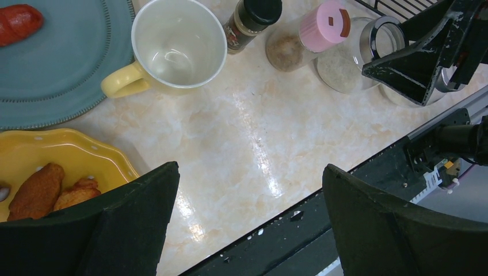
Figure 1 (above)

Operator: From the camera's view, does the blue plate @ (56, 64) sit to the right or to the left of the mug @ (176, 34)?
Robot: left
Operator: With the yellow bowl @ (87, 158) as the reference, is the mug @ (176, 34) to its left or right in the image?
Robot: right
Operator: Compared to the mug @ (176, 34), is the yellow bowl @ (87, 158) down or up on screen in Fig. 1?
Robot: down
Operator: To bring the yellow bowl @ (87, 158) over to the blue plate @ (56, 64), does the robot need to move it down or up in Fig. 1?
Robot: up
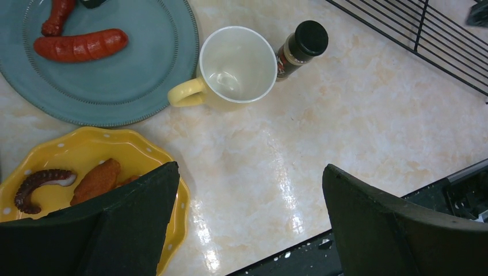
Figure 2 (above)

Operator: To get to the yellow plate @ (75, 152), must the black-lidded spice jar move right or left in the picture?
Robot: left
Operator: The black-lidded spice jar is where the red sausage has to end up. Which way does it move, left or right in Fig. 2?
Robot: right
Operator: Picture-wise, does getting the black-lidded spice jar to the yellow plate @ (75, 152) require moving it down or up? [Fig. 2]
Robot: down
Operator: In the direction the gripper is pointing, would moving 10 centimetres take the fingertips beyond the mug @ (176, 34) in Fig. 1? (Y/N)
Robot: N
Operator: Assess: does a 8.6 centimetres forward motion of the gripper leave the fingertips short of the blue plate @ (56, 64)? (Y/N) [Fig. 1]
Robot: Y
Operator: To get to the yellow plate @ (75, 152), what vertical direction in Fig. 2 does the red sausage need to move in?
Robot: down
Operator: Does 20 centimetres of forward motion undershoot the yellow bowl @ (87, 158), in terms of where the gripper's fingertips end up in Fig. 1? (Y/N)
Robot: N
